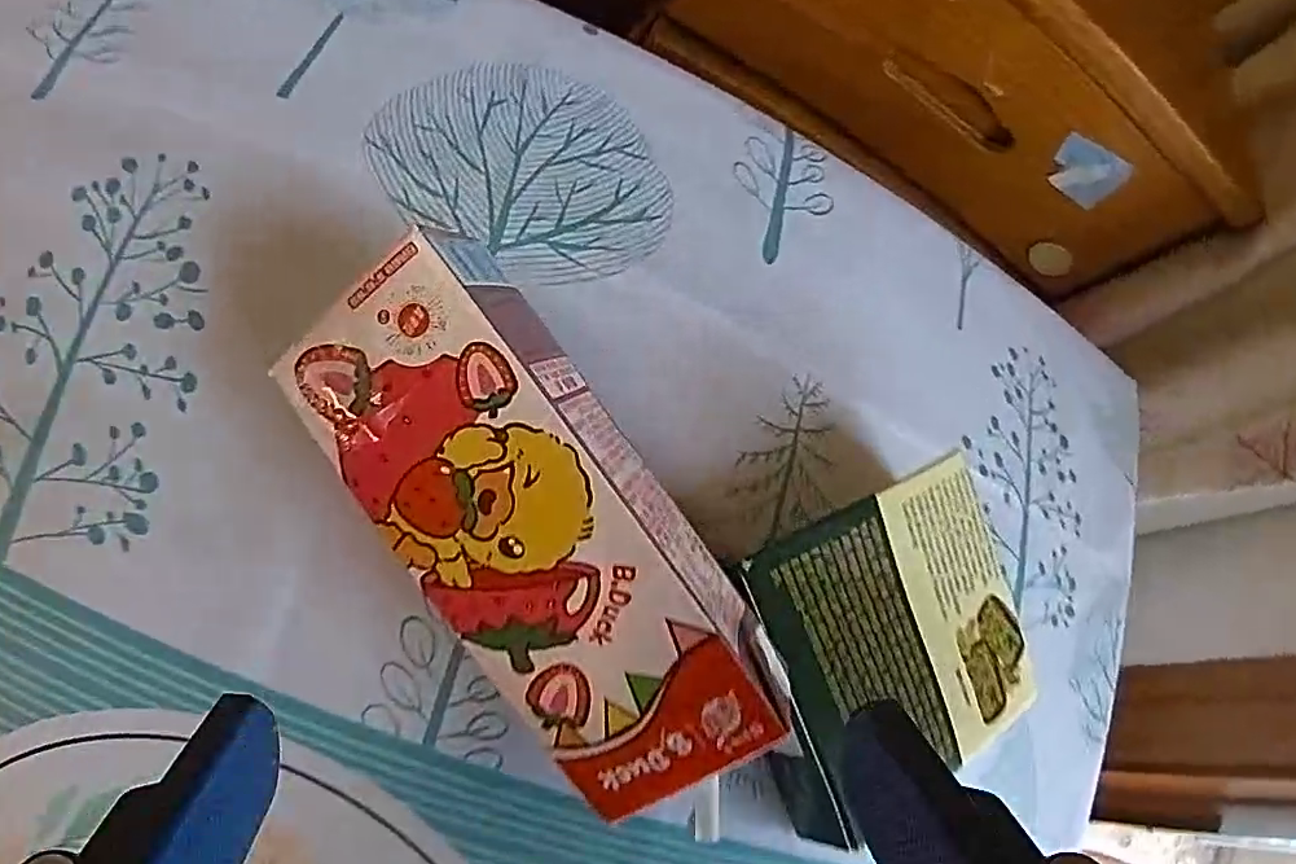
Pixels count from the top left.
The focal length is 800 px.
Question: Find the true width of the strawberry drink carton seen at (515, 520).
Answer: 5.3 cm.

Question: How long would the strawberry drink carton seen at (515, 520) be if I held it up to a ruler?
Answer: 12.7 cm.

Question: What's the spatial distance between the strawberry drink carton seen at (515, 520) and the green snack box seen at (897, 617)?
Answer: 10.8 cm.

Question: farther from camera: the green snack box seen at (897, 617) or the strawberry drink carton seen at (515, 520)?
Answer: The green snack box.

